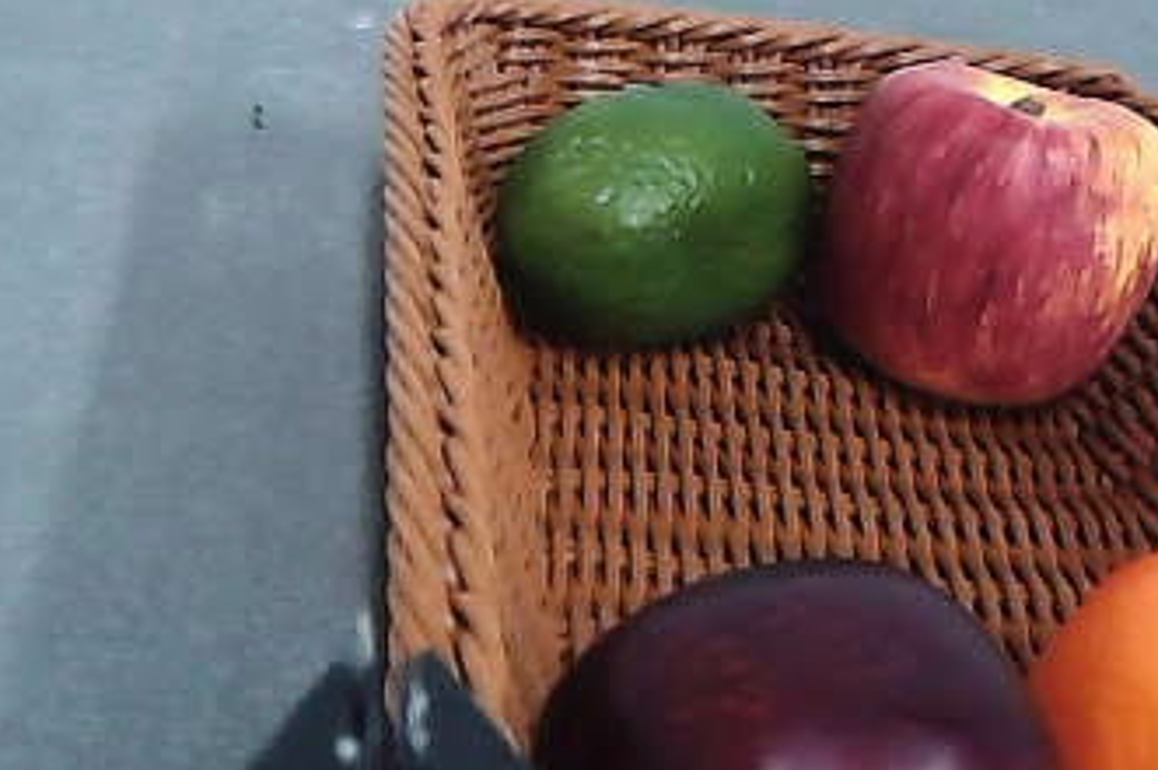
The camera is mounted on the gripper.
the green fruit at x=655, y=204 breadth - 7.0 centimeters
